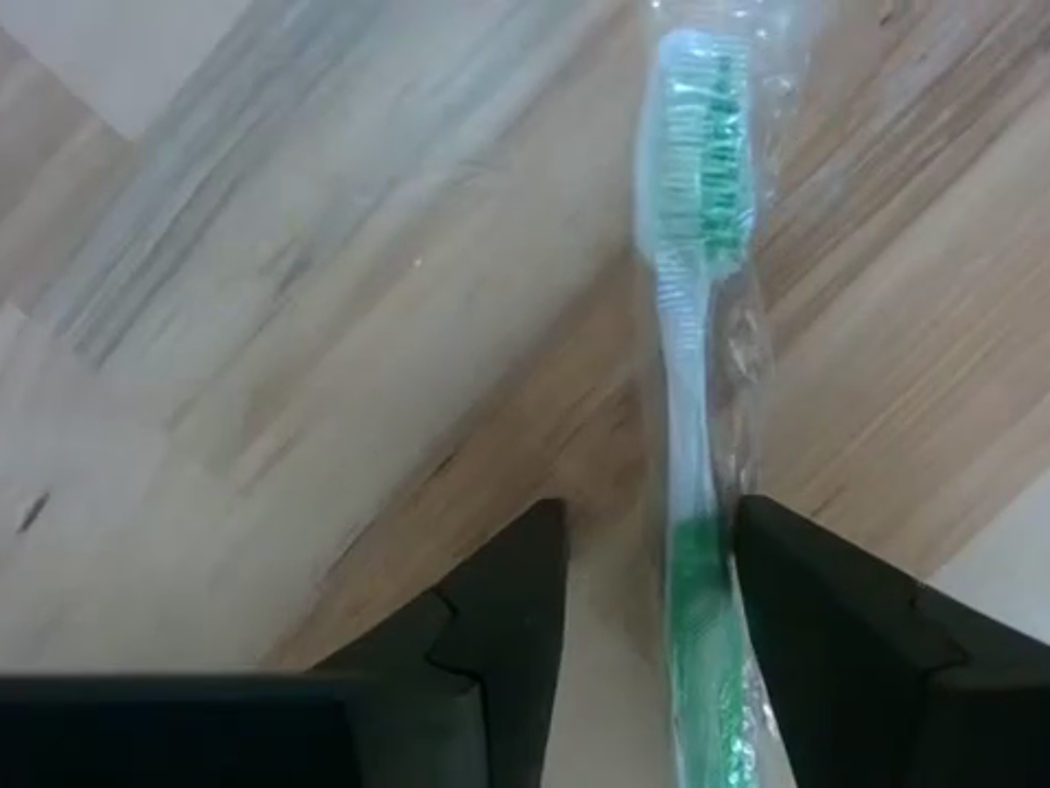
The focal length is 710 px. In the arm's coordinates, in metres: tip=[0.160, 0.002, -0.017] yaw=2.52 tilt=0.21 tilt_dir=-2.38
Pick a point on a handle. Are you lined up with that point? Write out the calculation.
Handle: at (703, 574)
Going straight down, the gripper lands at: (658, 522)
Offset right in the picture ≈ 0.007 m
Offset up in the picture ≈ -0.008 m
Picture right, in the arm's axes = (cos(yaw), sin(yaw)) = (cos(2.52), sin(2.52)) = (-0.813, 0.582)
Picture up, in the arm's axes = (-sin(yaw), cos(yaw)) = (-0.582, -0.813)
Move = offset right * picture right + offset up * picture up = 0.007 * (-0.813, 0.582) + (-0.008) * (-0.582, -0.813) = (-0.001, 0.011) m
Target = tip + move = (0.160, 0.002) + (-0.001, 0.011) = (0.159, 0.013) m
Length of the move = sqrt((-0.001)^2 + 0.011^2) = 0.011 m
Lined up (within 0.02 m)? 0.011 < 0.02, so yes
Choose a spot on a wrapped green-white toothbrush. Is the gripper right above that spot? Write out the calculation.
Wrapped green-white toothbrush: at (696, 329)
Going straight down, the gripper lands at: (658, 522)
Offset right in the picture ≈ 0.006 m
Offset up in the picture ≈ 0.030 m
Picture right, in the arm's axes = (cos(yaw), sin(yaw)) = (cos(2.52), sin(2.52)) = (-0.813, 0.582)
Picture up, in the arm's axes = (-sin(yaw), cos(yaw)) = (-0.582, -0.813)
Move = offset right * picture right + offset up * picture up = 0.006 * (-0.813, 0.582) + 0.030 * (-0.582, -0.813) = (-0.022, -0.021) m
Target = tip + move = (0.160, 0.002) + (-0.022, -0.021) = (0.138, -0.019) m
Length of the move = sqrt((-0.022)^2 + (-0.021)^2) = 0.030 m
Lined up (within 0.02 m)? 0.030 >= 0.02, so no
